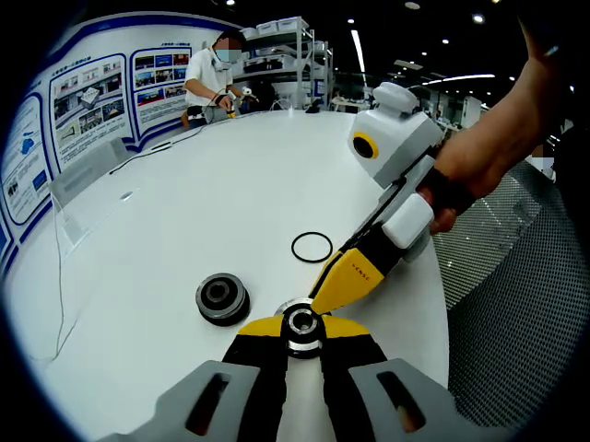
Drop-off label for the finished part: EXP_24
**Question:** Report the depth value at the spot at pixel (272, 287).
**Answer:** 16.5 centimeters.

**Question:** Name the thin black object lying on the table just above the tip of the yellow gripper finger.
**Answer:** A black ring

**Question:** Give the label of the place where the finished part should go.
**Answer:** EXP_24

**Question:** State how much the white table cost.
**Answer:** Can't tell from the photo.

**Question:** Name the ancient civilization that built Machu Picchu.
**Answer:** Machu Picchu was built by the Inca.

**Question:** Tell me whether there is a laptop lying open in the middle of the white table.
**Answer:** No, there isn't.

